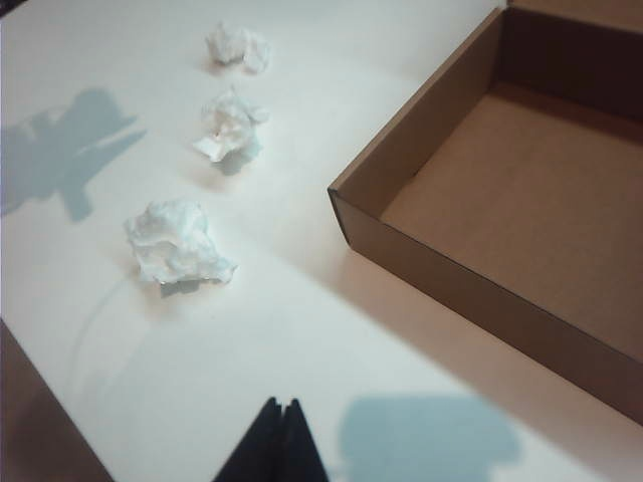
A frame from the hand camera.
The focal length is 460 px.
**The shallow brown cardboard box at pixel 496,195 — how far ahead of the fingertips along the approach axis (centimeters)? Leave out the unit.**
20.9

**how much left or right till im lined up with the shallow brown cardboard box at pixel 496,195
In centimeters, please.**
11.5 right

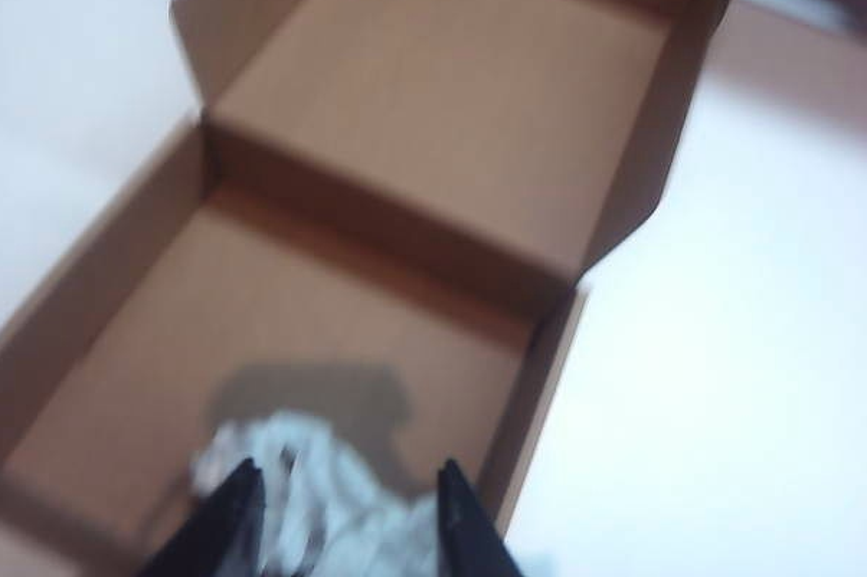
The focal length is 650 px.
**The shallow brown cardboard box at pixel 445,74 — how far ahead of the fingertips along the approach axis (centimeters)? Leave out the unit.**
27.2

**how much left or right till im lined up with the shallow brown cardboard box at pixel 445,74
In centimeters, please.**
2.0 right

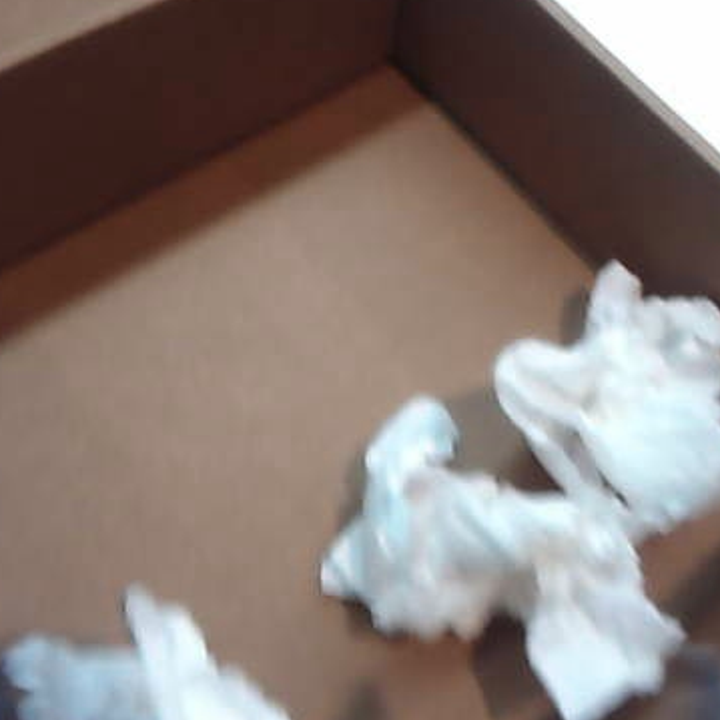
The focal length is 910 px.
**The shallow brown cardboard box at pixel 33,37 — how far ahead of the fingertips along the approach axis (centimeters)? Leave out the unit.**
13.8

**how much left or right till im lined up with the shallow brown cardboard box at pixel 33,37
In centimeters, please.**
7.9 left

